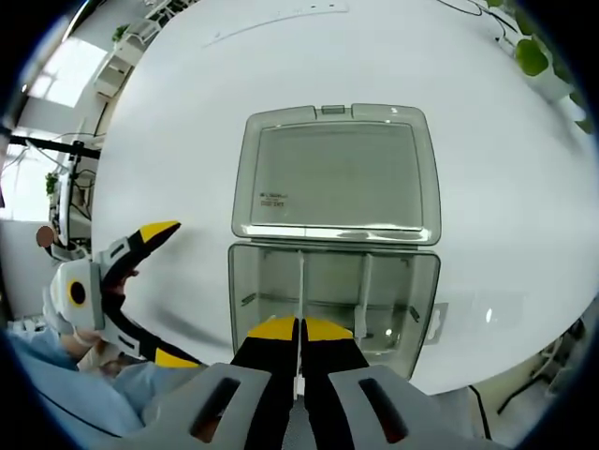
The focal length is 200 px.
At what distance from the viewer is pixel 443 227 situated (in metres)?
0.15

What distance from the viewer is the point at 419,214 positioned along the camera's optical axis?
13.1 centimetres

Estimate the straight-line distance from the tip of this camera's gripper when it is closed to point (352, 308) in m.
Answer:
0.07

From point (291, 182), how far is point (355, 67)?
0.553 feet

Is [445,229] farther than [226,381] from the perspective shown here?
Yes

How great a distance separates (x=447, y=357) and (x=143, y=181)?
507mm

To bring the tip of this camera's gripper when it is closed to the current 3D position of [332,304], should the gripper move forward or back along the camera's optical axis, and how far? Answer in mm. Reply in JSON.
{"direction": "forward", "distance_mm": 51}

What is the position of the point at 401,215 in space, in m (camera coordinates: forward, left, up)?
(0.137, -0.077, 0.012)

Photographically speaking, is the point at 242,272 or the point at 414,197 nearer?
the point at 414,197

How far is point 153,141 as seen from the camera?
0.833 ft

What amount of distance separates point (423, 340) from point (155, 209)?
361 millimetres

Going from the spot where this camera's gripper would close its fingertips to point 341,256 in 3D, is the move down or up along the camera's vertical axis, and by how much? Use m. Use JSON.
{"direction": "up", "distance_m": 0.039}

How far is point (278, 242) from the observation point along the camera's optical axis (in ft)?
0.49

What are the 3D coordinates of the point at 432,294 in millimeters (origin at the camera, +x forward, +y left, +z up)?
(112, -94, -45)

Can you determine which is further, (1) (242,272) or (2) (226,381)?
(1) (242,272)

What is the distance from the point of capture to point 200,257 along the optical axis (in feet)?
0.71

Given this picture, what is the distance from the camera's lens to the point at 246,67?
0.673ft

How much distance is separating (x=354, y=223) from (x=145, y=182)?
0.33 metres

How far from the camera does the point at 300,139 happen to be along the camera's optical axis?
0.16m

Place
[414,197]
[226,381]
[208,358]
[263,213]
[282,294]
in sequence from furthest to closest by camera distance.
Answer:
[208,358], [282,294], [263,213], [414,197], [226,381]

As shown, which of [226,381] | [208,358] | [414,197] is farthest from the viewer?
[208,358]

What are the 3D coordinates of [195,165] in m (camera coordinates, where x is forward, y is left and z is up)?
(0.222, 0.136, 0.084)

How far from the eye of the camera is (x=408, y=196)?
5.34 inches

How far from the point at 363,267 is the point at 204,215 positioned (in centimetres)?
18.4

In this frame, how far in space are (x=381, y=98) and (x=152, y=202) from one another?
0.34m

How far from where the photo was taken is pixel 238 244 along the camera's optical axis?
0.15 meters

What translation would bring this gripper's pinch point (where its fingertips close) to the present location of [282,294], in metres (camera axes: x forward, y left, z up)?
(0.064, 0.022, -0.002)
